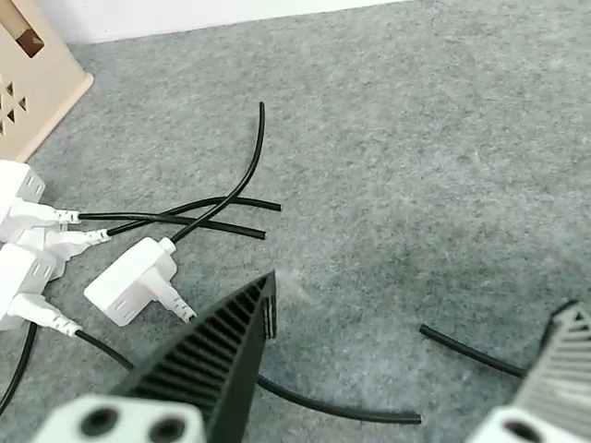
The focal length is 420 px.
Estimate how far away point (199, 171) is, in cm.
31.3
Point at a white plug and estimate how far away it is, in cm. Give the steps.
Location: (136, 281)
Edges: (93, 302), (171, 278)
Size in the image = √((171 − 93)² + (302 − 278)²) = 82 px
Physical size ≈ 4.6 cm
Depth = focal length × physical size ÷ size in the image = 420 × 4.6 ÷ 82 = 23.6 cm
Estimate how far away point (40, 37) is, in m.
0.359
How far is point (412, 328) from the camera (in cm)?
20.9
